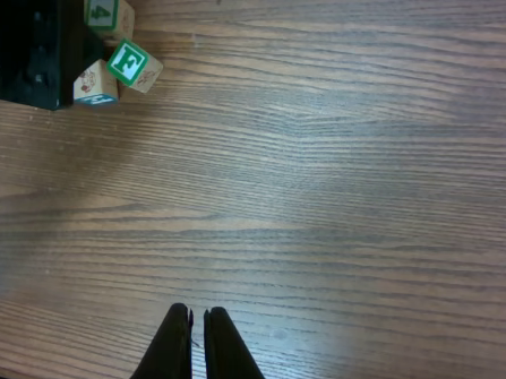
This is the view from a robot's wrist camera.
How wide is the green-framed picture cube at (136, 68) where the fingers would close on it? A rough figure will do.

4 cm

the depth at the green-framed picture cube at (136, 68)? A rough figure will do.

30 cm

